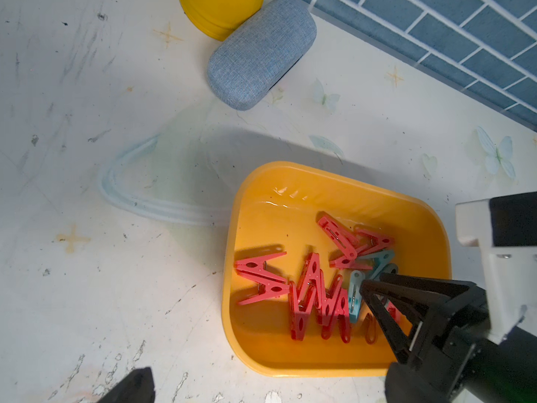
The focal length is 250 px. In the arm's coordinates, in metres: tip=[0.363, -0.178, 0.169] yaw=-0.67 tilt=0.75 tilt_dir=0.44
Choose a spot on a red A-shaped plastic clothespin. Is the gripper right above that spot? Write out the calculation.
Red A-shaped plastic clothespin: pixel (251, 269)
Spot straight below the gripper: (220, 326)
Offset right in the picture: about 0.039 m
Offset up in the picture: about 0.039 m
Picture right, in the arm's axes = (cos(yaw), sin(yaw)) = (cos(-0.67), sin(-0.67)) = (0.784, -0.621)
Picture up, in the arm's axes = (-sin(yaw), cos(yaw)) = (0.621, 0.784)
Move = offset right * picture right + offset up * picture up = 0.039 * (0.784, -0.621) + 0.039 * (0.621, 0.784) = (0.055, 0.006) m
New position = tip + move = (0.363, -0.178) + (0.055, 0.006) = (0.418, -0.172) m
Distance to move = sqrt(0.055^2 + 0.006^2) = 0.055 m
Lined up (within 0.02 m)? 0.055 >= 0.02, so no
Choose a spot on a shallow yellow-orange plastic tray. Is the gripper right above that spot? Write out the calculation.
Shallow yellow-orange plastic tray: pixel (285, 192)
Spot straight below the gripper: (220, 326)
Offset right in the picture: about 0.075 m
Offset up in the picture: about 0.115 m
Picture right, in the arm's axes = (cos(yaw), sin(yaw)) = (cos(-0.67), sin(-0.67)) = (0.784, -0.621)
Picture up, in the arm's axes = (-sin(yaw), cos(yaw)) = (0.621, 0.784)
Move = offset right * picture right + offset up * picture up = 0.075 * (0.784, -0.621) + 0.115 * (0.621, 0.784) = (0.130, 0.044) m
New position = tip + move = (0.363, -0.178) + (0.130, 0.044) = (0.493, -0.134) m
Distance to move = sqrt(0.130^2 + 0.044^2) = 0.137 m
Lined up (within 0.02 m)? 0.137 >= 0.02, so no
